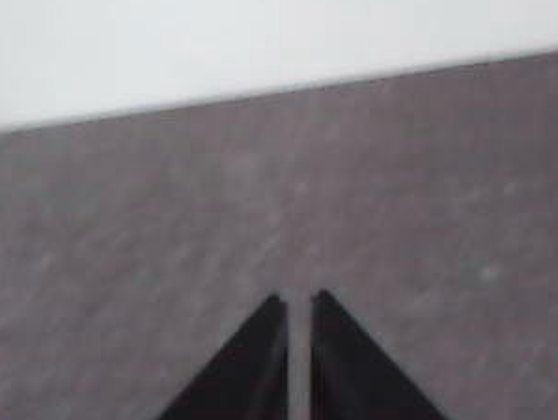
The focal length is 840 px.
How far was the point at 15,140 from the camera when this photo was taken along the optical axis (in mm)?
861

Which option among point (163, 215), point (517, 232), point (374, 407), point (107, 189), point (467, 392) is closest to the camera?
point (374, 407)

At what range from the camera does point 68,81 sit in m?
0.845

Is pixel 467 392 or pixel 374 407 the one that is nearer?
pixel 374 407

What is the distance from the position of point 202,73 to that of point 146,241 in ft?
0.744

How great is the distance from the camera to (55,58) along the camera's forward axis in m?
0.833

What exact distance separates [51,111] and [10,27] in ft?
0.319

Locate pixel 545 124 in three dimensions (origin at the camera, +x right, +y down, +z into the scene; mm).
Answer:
(202, -65, 631)

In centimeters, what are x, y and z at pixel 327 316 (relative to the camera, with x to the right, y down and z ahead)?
(0.7, 1.4, 11.5)

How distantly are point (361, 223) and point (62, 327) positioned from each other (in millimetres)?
216

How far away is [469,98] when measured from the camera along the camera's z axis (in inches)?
27.26

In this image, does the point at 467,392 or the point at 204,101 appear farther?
the point at 204,101

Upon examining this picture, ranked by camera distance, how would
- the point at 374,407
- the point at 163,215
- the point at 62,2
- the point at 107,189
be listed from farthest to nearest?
the point at 62,2, the point at 107,189, the point at 163,215, the point at 374,407

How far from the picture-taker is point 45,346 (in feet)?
1.890

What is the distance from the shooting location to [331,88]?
0.772 metres

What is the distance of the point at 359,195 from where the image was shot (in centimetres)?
62.1

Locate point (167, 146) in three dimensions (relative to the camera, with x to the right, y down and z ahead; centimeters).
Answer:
(-10.2, -5.8, 76.6)

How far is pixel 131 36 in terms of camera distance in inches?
31.49

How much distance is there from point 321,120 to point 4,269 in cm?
28.6

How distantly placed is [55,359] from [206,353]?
0.107m

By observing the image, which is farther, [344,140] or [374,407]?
[344,140]

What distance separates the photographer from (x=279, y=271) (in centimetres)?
57.4

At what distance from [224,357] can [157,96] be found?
752 millimetres
